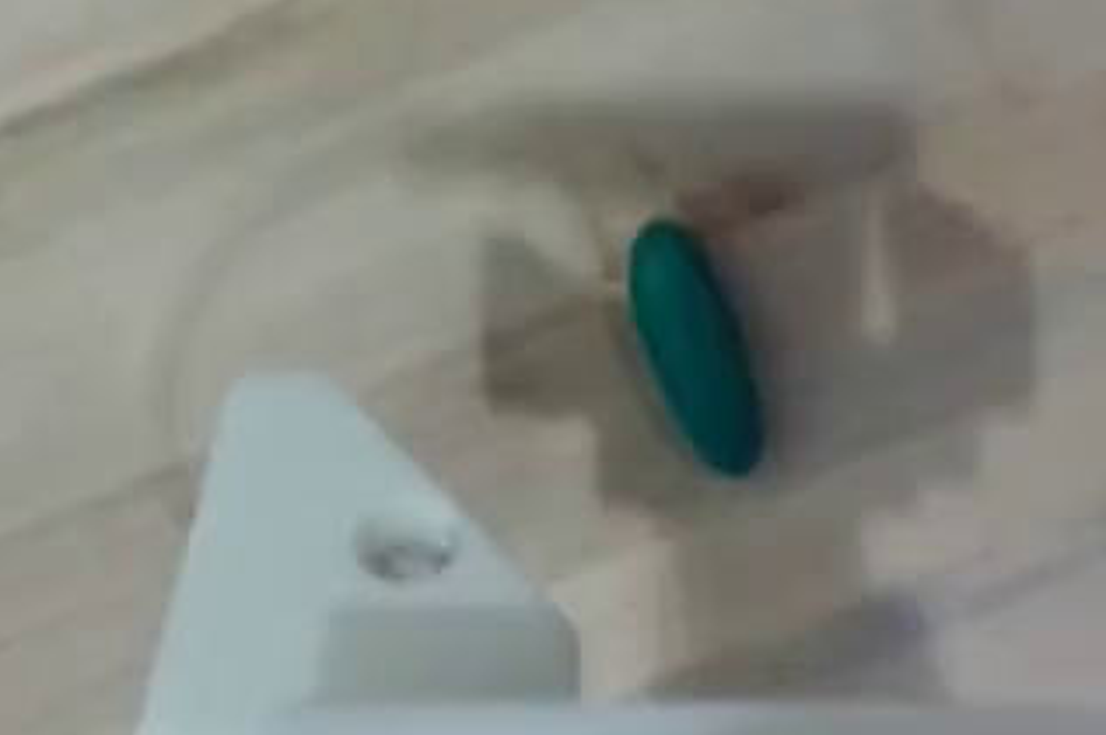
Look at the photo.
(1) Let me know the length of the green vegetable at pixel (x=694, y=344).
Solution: around 93 mm
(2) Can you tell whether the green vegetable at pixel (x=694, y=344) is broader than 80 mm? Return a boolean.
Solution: false
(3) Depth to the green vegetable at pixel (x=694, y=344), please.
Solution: around 442 mm
